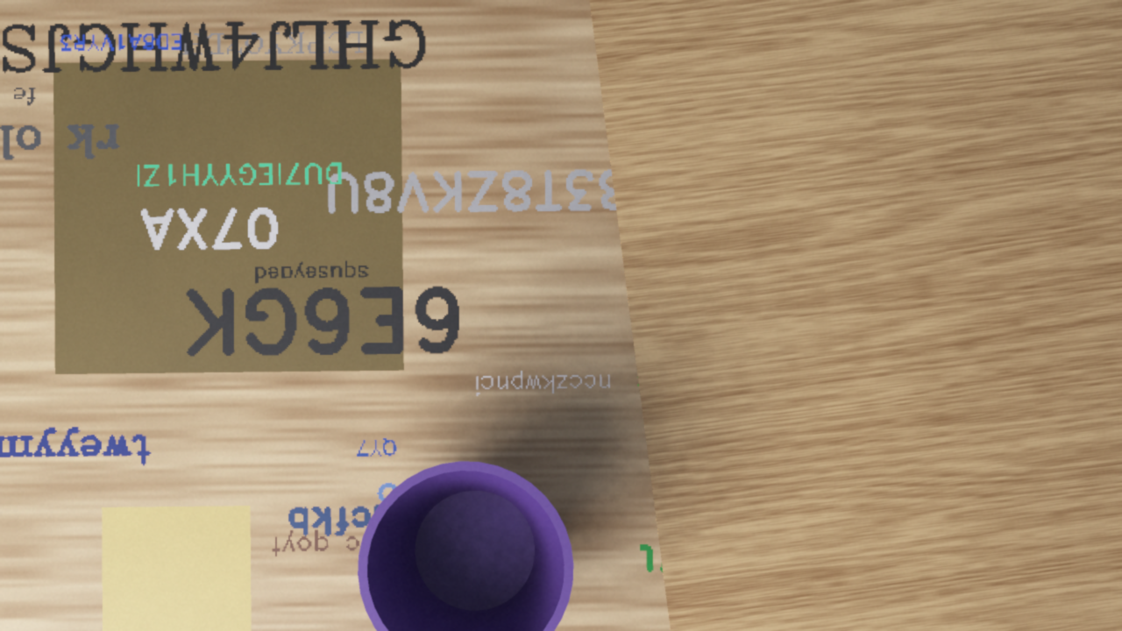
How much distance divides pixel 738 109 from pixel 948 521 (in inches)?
6.48

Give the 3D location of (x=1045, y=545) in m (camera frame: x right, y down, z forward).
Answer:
(0.172, 0.082, 0.779)

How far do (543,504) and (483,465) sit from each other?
2.3 cm

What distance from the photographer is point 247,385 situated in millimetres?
781

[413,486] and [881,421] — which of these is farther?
[881,421]

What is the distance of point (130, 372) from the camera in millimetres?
782

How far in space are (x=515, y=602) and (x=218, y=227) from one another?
6.71 inches

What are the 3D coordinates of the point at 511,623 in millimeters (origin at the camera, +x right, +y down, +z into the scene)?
(-17, 104, 742)

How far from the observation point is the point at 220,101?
2.572 feet

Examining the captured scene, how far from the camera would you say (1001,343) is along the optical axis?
0.781 m

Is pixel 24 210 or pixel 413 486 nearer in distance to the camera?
pixel 413 486

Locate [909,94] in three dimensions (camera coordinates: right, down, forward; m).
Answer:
(0.125, -0.079, 0.783)

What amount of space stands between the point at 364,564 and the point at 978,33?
0.291 m

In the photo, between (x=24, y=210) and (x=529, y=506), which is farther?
(x=24, y=210)

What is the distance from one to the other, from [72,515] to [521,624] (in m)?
0.171

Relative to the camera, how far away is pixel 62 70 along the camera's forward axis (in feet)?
2.573

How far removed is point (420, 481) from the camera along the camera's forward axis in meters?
0.702

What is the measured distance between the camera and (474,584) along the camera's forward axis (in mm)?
775

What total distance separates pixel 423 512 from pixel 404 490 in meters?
0.066

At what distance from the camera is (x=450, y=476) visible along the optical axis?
2.348 ft

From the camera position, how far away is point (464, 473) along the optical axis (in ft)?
2.337
